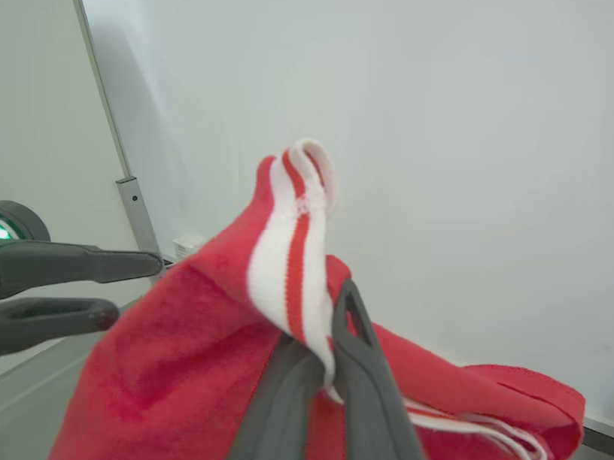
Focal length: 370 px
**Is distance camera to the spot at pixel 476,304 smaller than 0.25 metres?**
no

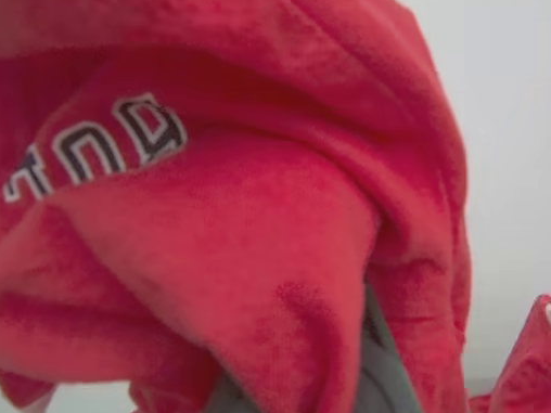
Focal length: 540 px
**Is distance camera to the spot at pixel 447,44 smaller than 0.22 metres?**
no

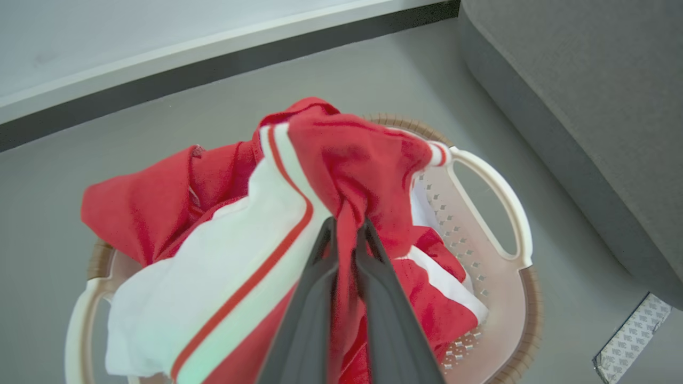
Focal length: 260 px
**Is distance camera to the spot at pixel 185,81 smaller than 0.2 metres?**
no

